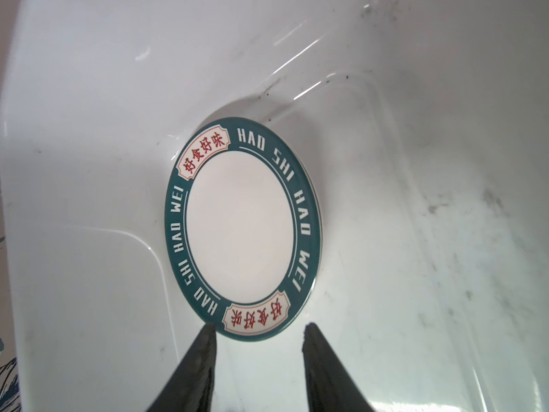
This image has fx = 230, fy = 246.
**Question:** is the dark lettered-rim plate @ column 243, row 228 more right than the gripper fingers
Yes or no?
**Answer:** No

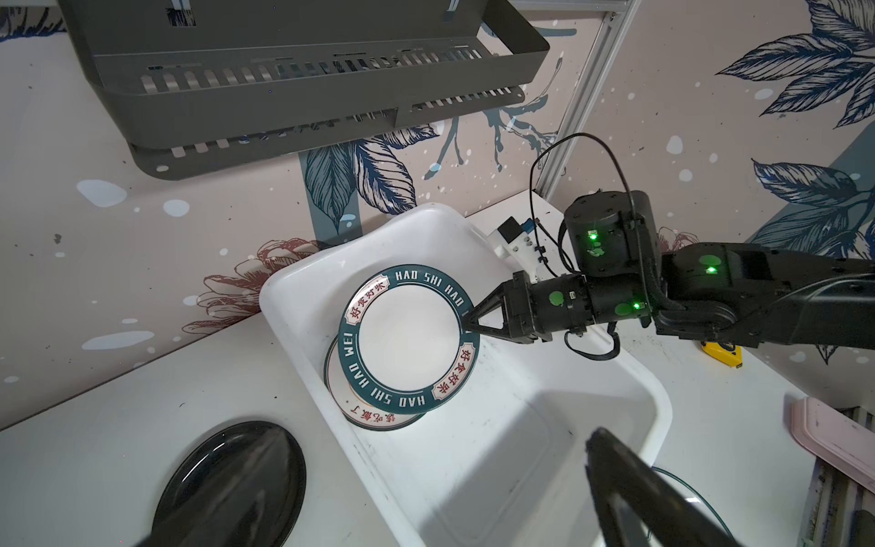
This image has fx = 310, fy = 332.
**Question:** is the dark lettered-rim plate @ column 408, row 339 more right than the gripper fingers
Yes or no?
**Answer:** No

